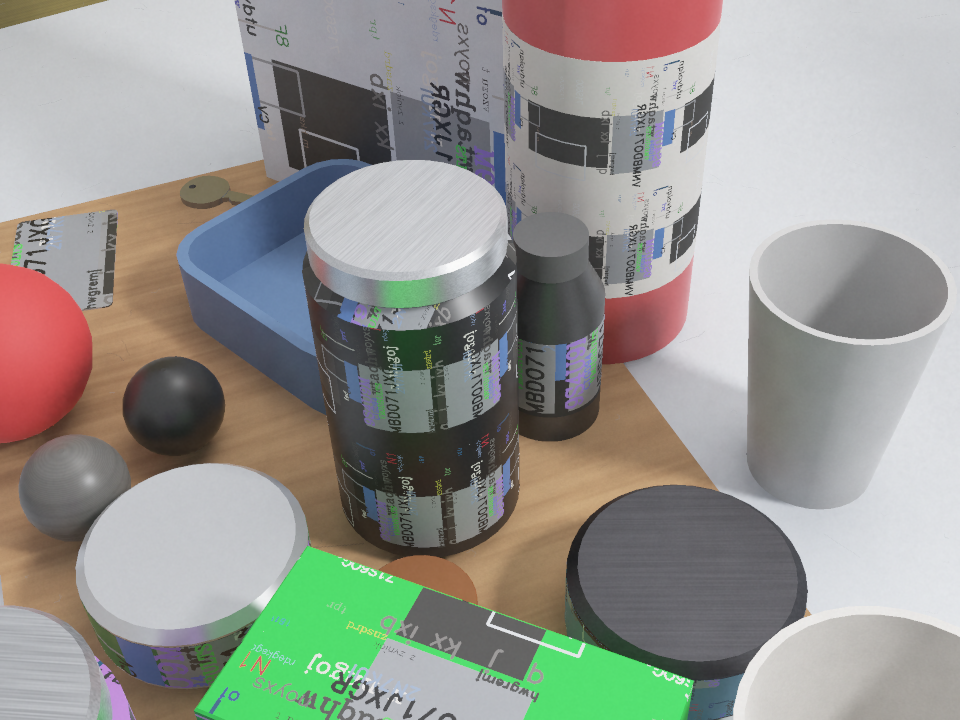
(1) How far away from the viewer does the cup located at (827,380) sit? Use cm. A rough figure will do. Say it as you would aloud.
Solution: Forty-two centimetres.
(2) Of the two, the ball located at (173,406) and the can located at (684,586), which one is farther back?
Solution: The ball.
(3) Which is the more distant of the spot at pixel (908,346) and the spot at pixel (689,271)?
Solution: The spot at pixel (689,271).
(4) What margin of depth does the spot at pixel (296,294) have over the spot at pixel (574,333)? Use cm. A rough figure will do. Say it as you would aloud.
Solution: Twelve centimetres.
(5) In this photo, does the spot at pixel (159,492) lie less than 23 centimetres from the point the shot was taken from?
Solution: No.
(6) How far away does the spot at pixel (924,359) sit from the point where this was shot? Use cm. A rough figure will do. Say it as you would aloud.
Solution: Forty-two centimetres.
